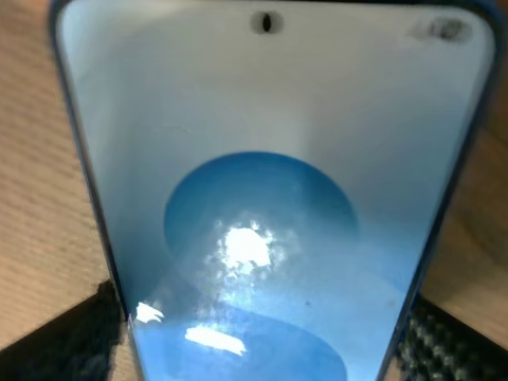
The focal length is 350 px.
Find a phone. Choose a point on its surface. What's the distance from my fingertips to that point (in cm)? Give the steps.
Where the fingertips would meet: at (257, 312), depth ≈ 9.5 cm
Phone: at (275, 116), depth ≈ 6.7 cm
Ahead = object depth - fingertip depth = 6.7 - 9.5 = -2.8 cm
Right of the fingertips ≈ 0.4 cm
Down from the fingertips ≈ -4.8 cm
Distance = sqrt(ahead^2 + right^2 + down^2) = sqrt((-2.8)^2 + 0.4^2 + (-4.8)^2) = 5.6 cm
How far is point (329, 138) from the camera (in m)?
0.07
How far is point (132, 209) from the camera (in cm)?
7.8
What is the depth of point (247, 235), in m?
0.08
